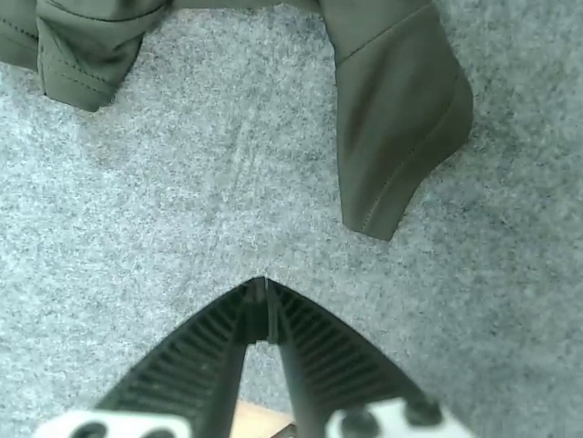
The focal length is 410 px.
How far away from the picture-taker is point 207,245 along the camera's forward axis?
0.234 metres

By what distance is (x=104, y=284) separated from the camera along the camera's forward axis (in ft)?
0.786

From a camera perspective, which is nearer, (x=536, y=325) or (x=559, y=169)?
(x=559, y=169)

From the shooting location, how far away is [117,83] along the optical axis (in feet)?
0.692

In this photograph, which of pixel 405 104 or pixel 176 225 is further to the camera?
pixel 176 225

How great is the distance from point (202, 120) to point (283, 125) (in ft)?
0.142

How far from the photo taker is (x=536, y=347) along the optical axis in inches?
9.76

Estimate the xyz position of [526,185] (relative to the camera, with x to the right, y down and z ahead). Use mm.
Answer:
(130, -19, 226)

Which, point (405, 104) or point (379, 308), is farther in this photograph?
point (379, 308)

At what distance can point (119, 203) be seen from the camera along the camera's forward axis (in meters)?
0.229

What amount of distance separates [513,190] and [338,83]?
11.4cm

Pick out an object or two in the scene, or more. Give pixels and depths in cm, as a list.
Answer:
- olive shirt [392,137]: 20.1 cm

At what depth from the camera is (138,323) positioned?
0.244 m

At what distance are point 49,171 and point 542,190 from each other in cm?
27.0

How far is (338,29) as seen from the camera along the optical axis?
189 mm

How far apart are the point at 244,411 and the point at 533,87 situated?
0.804ft

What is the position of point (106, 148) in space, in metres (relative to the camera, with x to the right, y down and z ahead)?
(-0.099, -0.039, 0.223)

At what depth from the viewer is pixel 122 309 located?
243 millimetres
